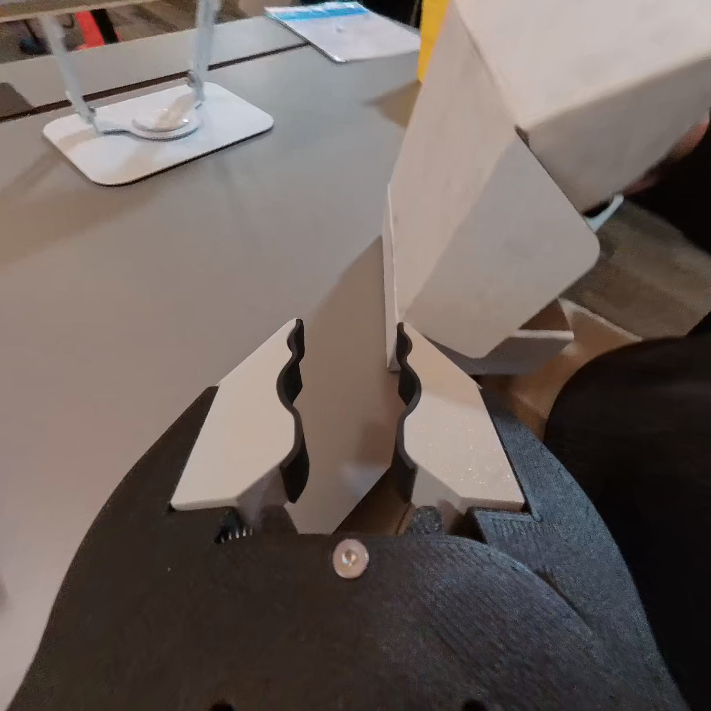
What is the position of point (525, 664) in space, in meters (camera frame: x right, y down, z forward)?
(0.023, 0.041, 0.040)

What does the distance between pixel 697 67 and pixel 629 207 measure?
223.9cm

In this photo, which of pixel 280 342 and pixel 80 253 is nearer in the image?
pixel 280 342

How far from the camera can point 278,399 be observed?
0.290 ft

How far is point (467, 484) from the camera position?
66mm

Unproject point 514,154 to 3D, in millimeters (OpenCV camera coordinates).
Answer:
(49, -62, 92)

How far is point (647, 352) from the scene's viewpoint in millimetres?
259

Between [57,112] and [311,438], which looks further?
[57,112]

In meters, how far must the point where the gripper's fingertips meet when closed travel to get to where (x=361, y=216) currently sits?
0.202

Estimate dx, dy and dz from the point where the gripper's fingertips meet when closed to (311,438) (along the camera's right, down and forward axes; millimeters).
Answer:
(-28, 68, 40)

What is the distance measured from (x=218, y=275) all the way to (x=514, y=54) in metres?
0.234

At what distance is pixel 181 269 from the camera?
0.257 m

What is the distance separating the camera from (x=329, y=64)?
50.0 centimetres

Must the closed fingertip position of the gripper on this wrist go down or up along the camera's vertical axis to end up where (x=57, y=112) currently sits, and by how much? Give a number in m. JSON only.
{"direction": "up", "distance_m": 0.288}

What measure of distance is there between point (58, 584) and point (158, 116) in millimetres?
462

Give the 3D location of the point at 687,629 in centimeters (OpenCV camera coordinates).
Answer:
(17.0, 14.0, 15.3)

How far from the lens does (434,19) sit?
1.361 feet

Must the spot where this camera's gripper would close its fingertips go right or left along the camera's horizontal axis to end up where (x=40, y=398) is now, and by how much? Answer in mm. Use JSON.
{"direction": "left", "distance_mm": 205}

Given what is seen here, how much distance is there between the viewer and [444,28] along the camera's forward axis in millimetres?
155

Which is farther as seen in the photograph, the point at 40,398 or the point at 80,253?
the point at 80,253

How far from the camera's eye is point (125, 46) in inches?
19.02

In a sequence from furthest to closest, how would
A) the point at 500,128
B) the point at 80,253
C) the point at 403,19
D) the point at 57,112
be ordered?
the point at 403,19
the point at 57,112
the point at 80,253
the point at 500,128

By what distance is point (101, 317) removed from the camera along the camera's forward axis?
0.228 metres

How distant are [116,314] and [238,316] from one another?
0.301ft

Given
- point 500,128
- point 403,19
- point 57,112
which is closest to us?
point 500,128

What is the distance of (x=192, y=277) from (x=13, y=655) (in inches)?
9.24

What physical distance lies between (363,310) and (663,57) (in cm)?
19.0
